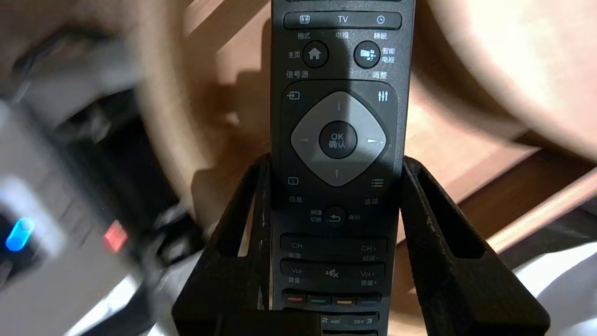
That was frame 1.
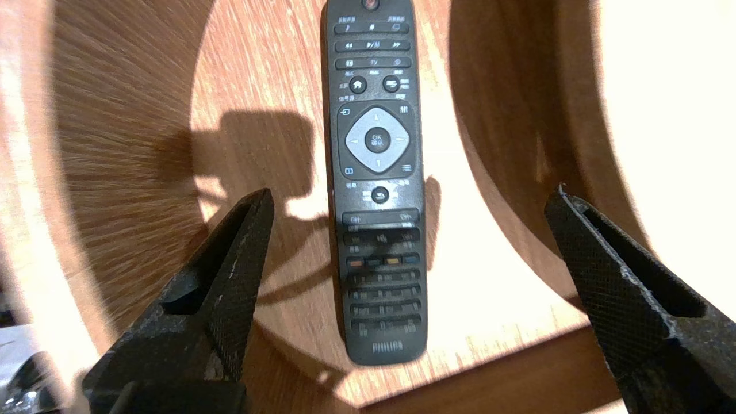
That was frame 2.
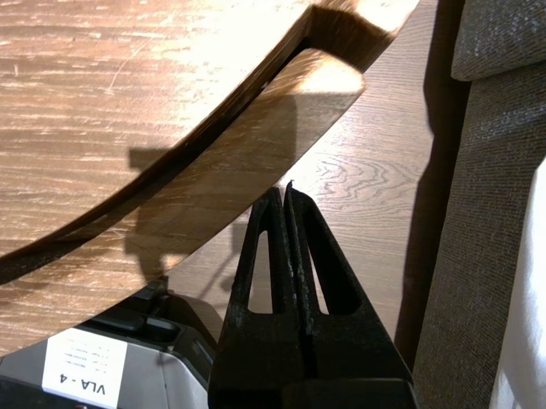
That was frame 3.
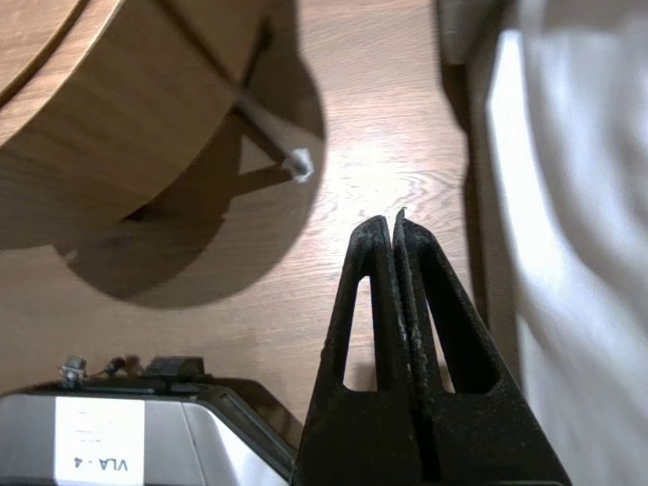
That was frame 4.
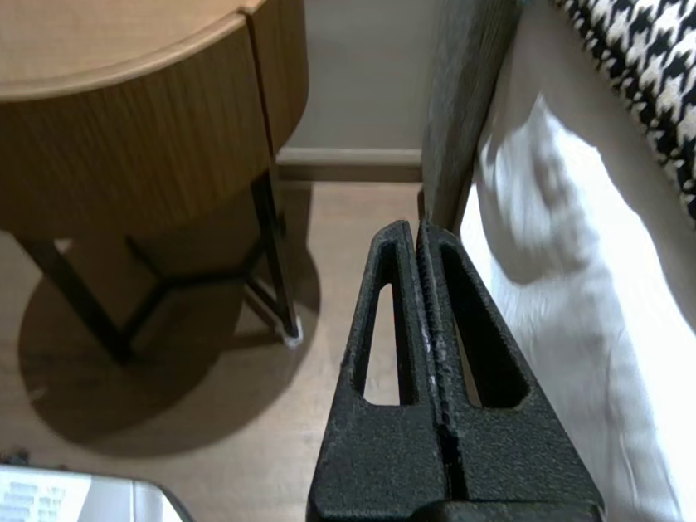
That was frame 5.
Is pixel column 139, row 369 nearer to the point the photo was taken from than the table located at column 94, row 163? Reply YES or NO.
NO
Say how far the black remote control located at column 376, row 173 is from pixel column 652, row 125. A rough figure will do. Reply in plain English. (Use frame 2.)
11 cm or so.
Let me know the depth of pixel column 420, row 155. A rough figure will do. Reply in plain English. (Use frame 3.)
I'd say 68 cm.
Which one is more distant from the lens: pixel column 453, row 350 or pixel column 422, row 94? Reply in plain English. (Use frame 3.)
Pixel column 422, row 94 is farther.
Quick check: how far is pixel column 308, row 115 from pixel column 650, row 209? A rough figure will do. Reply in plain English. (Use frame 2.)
Approximately 17 cm.
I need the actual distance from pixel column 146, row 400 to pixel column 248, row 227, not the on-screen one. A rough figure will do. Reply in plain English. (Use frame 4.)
Somewhere around 34 cm.
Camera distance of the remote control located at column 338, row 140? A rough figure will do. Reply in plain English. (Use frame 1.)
8 cm, roughly.
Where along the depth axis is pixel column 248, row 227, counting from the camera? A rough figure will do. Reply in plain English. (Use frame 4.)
I'd estimate 82 cm.
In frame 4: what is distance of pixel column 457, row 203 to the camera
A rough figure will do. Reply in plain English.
Looks like 79 cm.
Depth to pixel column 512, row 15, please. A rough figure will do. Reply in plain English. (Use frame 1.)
Pixel column 512, row 15 sits about 17 cm away.
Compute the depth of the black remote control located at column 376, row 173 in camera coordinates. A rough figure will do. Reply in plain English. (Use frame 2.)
Close to 19 cm.
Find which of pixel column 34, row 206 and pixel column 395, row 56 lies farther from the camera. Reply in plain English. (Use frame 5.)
I think pixel column 395, row 56.
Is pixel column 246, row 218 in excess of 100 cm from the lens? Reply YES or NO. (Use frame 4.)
NO
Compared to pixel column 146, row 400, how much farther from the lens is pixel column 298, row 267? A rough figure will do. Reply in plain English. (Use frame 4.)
Pixel column 298, row 267 is 26 cm farther back.
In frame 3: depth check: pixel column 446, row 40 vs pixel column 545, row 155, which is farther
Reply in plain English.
Pixel column 446, row 40 is further.
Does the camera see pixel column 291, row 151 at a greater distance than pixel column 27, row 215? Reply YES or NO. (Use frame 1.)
NO
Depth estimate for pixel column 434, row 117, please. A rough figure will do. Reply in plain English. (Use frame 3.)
Roughly 67 cm from the viewpoint.
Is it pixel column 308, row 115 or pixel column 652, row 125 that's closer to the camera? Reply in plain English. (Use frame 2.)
Pixel column 652, row 125 is in front.
